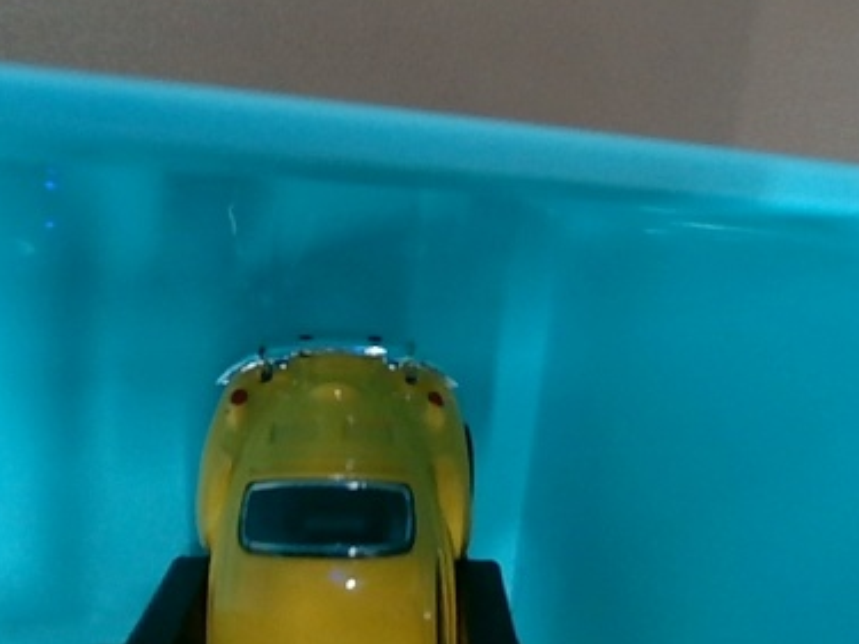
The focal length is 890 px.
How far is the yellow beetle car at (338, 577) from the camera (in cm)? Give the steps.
True span ≈ 3.6 cm
Edges: (211, 577), (454, 577)
Apparent span = 454 − 211 = 243 px
Depth = focal length × true span ÷ apparent span = 890 × 3.6 ÷ 243 = 13.2 cm
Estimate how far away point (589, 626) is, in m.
0.172
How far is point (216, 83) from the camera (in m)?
0.151
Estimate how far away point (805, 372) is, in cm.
12.4
